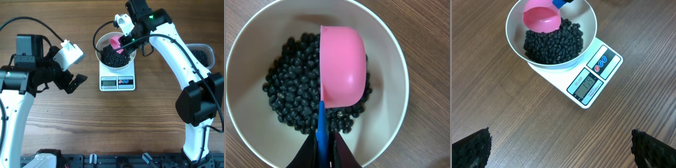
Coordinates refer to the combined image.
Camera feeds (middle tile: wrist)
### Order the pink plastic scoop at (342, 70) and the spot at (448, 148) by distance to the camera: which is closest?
the pink plastic scoop at (342, 70)

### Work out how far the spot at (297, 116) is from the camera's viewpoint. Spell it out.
eighteen centimetres

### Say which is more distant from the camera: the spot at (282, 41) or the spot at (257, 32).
the spot at (282, 41)

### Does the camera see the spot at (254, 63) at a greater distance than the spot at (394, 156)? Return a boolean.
false

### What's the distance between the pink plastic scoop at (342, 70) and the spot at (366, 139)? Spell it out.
nine centimetres

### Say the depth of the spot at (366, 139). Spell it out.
sixteen centimetres

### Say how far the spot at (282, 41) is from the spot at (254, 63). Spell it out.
four centimetres

